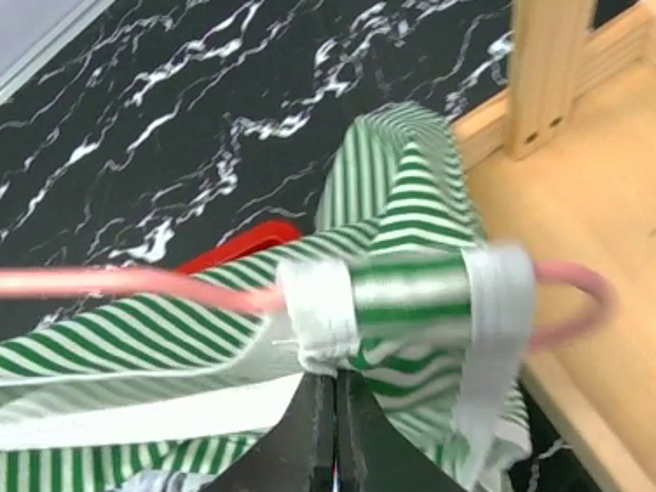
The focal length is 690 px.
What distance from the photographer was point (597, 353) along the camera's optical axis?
45.0 centimetres

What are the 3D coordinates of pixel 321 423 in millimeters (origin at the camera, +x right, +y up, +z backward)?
(-1, -28, -105)

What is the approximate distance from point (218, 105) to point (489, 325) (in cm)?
51.7

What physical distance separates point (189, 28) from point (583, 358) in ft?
1.488

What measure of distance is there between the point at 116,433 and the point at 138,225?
41.1cm

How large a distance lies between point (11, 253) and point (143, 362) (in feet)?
1.523

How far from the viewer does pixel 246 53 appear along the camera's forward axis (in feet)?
2.045

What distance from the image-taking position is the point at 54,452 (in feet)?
0.608

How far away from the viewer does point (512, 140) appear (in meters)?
0.496

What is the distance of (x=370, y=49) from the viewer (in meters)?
0.594

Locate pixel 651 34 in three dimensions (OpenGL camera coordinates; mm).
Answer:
(235, 153, -499)

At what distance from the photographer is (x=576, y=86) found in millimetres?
468

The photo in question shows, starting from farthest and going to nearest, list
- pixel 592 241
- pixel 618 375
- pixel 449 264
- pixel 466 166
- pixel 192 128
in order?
1. pixel 192 128
2. pixel 466 166
3. pixel 592 241
4. pixel 618 375
5. pixel 449 264

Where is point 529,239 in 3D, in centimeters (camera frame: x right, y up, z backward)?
(14.5, 0.4, -49.1)

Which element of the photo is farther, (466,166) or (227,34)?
(227,34)

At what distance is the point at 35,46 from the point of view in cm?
68.9

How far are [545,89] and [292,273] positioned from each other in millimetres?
372

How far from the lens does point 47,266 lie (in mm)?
583

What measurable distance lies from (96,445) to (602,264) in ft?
1.267

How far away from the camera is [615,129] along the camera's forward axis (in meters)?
0.509

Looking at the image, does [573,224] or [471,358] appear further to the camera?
[573,224]

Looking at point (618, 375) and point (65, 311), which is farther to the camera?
point (65, 311)

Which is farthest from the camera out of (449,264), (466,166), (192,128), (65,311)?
(192,128)
